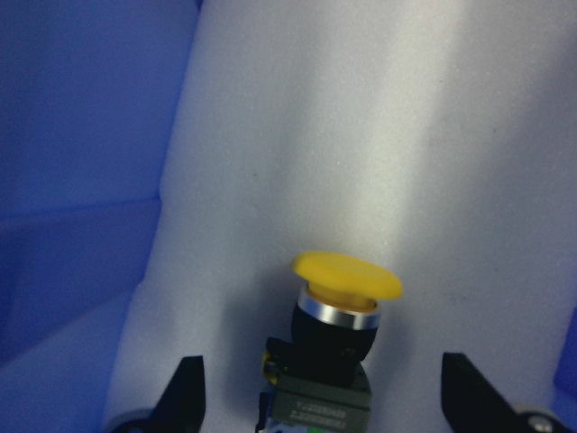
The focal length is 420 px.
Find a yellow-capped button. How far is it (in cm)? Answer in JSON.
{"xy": [343, 281], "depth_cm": 15.1}
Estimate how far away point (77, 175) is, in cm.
11.0
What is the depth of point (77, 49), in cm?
9.7
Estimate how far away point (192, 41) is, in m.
0.168
